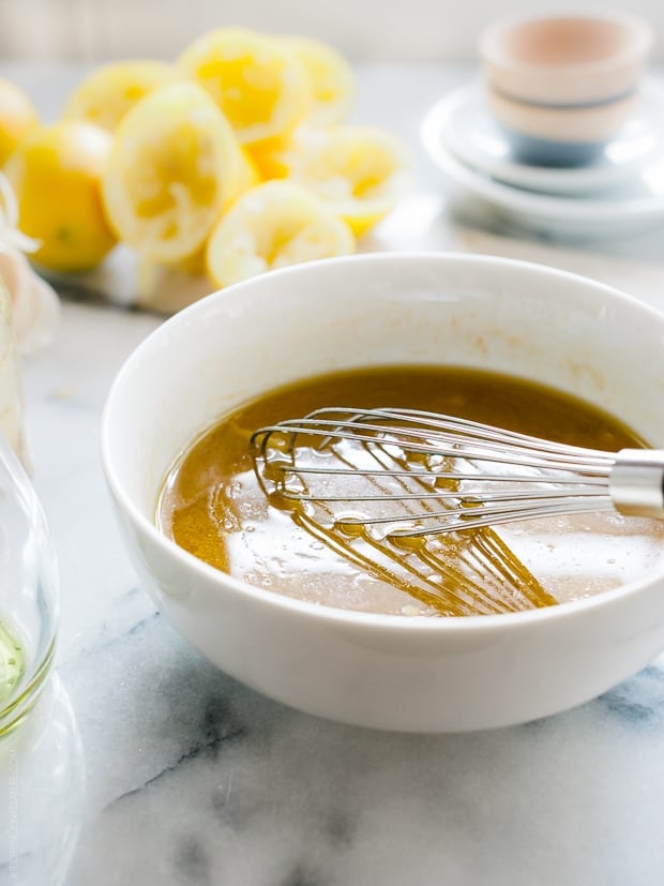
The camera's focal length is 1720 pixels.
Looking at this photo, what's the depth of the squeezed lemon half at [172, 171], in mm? ~648 mm
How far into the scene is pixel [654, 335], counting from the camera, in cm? ~53.4 cm
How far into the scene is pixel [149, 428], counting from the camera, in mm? ~524 mm
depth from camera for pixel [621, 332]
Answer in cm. ~54.3 cm
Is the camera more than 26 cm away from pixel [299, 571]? Yep
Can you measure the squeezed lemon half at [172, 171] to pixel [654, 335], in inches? ~8.2 in
